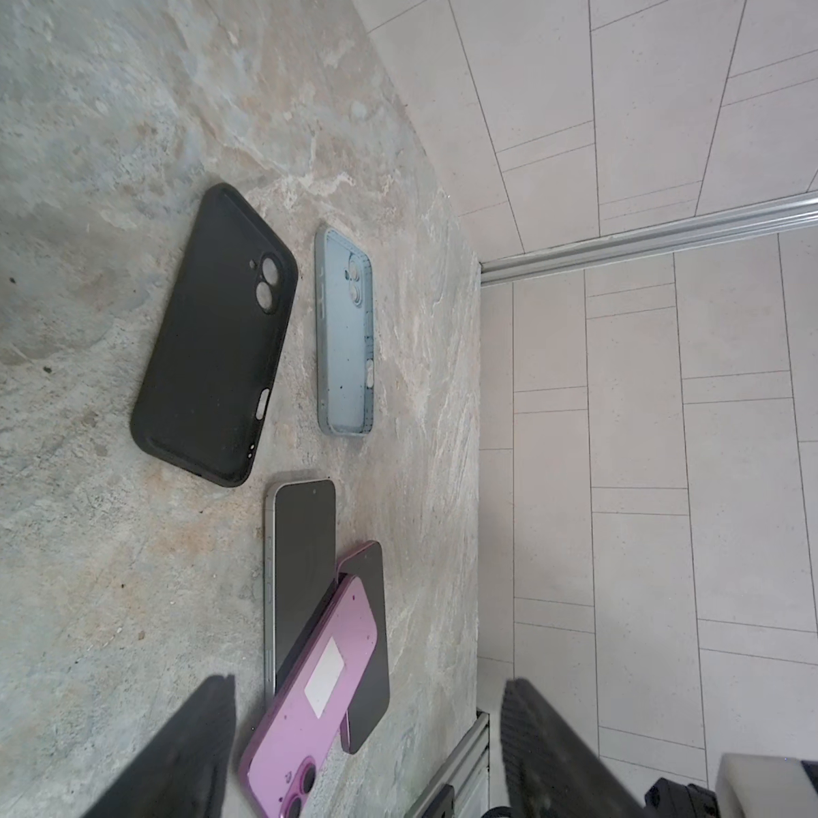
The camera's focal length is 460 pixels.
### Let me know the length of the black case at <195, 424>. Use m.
In the real world, the longest dimension of the black case at <195, 424> is about 0.154 meters.

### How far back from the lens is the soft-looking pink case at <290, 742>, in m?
Relative to the camera, the soft-looking pink case at <290, 742> sits at a depth of 0.282 meters.

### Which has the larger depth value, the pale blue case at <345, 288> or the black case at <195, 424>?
Of the pale blue case at <345, 288> and the black case at <195, 424>, the one with the larger depth is the pale blue case.

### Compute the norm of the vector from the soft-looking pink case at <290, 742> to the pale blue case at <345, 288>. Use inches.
The segment joining the soft-looking pink case at <290, 742> and the pale blue case at <345, 288> has a length of 12.2 inches.

